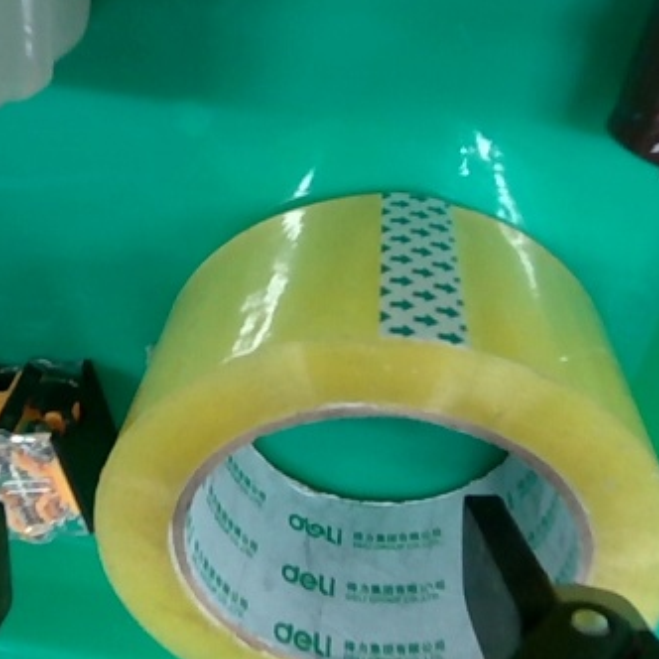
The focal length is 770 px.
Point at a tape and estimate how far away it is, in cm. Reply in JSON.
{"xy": [372, 304], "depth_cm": 12.9}
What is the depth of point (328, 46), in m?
0.15
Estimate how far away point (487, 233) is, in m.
0.15
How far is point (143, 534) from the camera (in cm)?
14.9
